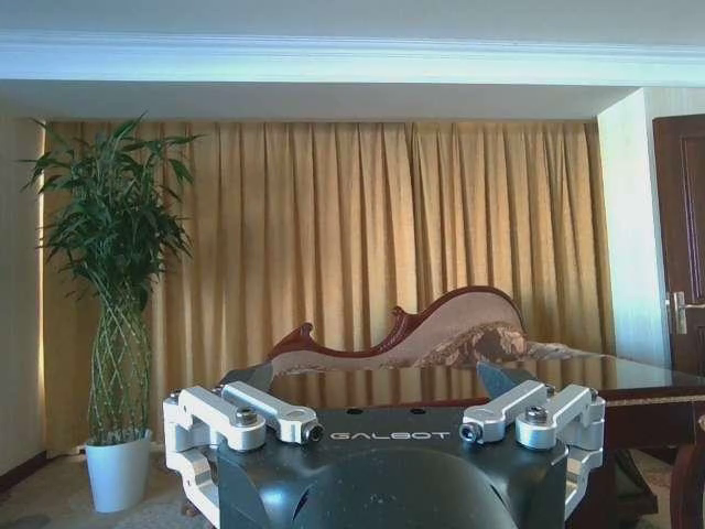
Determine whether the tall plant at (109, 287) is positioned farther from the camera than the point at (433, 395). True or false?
true
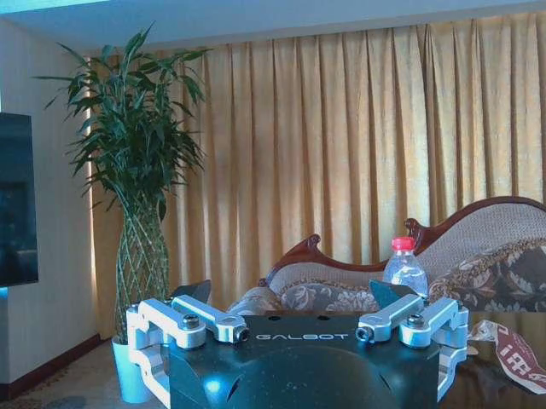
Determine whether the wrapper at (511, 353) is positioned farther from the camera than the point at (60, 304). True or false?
false
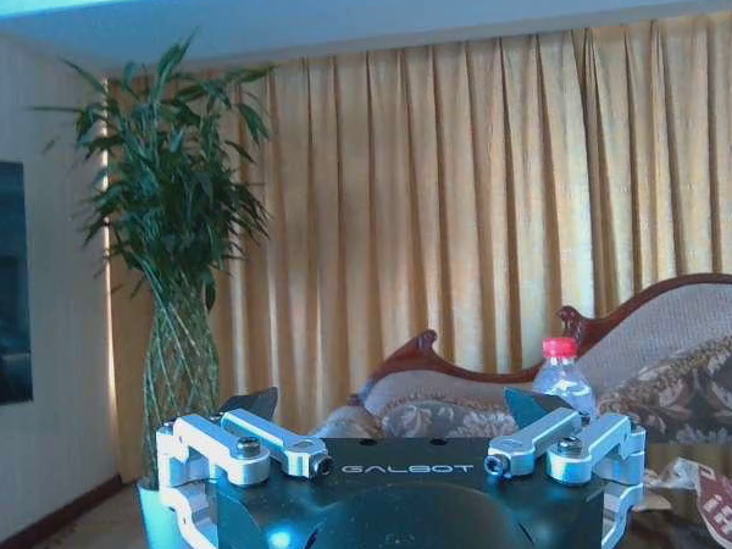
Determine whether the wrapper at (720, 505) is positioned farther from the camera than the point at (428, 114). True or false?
false
